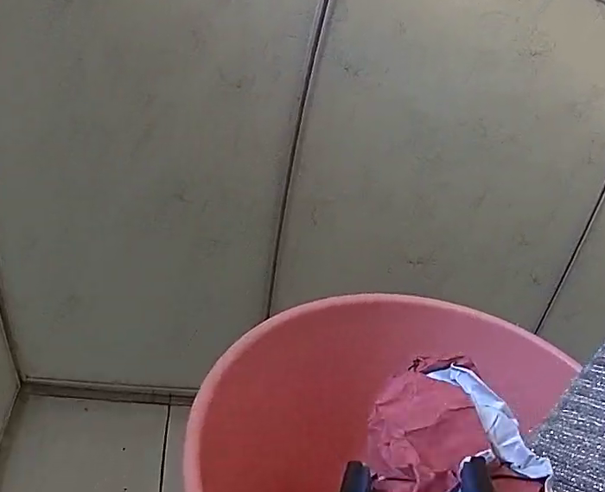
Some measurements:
From where the picture was taken, the spot at pixel (65, 344) is about 27.5 inches away.
Of the spot at pixel (589, 162) and the spot at pixel (401, 35), the one in front from the camera's view is the spot at pixel (401, 35).
Measured point to point, the spot at pixel (93, 130) and the spot at pixel (488, 116) are 17.1 inches apart.
